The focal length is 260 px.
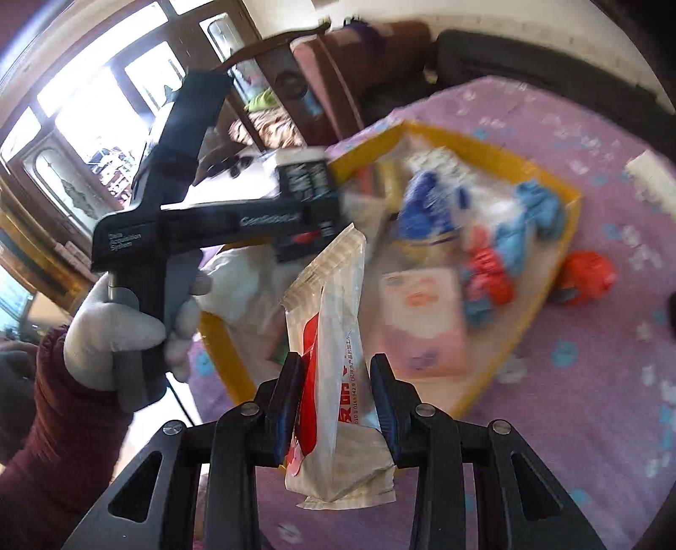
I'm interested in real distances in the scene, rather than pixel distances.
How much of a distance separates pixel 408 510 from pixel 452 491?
0.121m

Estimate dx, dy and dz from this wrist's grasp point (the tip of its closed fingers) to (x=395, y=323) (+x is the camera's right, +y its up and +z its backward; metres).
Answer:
(0.038, 0.017, -0.031)

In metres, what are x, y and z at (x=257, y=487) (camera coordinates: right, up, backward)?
(-0.057, -0.145, -0.146)

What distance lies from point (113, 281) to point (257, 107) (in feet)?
8.542

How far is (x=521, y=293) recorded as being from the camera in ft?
0.511

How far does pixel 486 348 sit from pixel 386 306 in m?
0.075

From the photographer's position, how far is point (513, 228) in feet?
0.504

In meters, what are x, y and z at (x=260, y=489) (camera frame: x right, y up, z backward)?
(-0.054, -0.145, -0.145)

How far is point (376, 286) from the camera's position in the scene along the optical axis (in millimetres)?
194

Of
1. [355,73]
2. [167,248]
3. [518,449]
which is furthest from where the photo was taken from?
[355,73]

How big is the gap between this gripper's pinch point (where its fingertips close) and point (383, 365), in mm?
33

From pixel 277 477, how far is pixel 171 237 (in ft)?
0.540

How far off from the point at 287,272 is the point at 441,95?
474 mm

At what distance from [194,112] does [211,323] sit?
170 mm

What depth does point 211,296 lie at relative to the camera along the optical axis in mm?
202

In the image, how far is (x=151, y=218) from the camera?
0.298ft

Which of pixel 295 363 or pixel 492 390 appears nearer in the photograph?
pixel 295 363

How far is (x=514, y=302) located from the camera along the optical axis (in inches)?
6.07

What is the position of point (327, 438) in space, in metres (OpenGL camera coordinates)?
(-0.002, -0.055, -0.086)

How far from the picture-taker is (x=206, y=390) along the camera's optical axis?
0.648 feet

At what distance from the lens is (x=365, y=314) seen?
18.2cm

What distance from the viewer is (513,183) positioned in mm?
206

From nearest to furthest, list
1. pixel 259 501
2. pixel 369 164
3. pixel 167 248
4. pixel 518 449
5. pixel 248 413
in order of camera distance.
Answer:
1. pixel 518 449
2. pixel 248 413
3. pixel 167 248
4. pixel 259 501
5. pixel 369 164

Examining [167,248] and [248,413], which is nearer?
[248,413]

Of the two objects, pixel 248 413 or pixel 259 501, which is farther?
pixel 259 501

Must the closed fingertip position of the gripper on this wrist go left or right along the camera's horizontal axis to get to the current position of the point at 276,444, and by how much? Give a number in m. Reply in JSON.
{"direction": "left", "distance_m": 0.018}

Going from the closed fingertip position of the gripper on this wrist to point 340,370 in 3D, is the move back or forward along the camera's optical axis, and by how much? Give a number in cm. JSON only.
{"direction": "back", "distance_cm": 2.7}
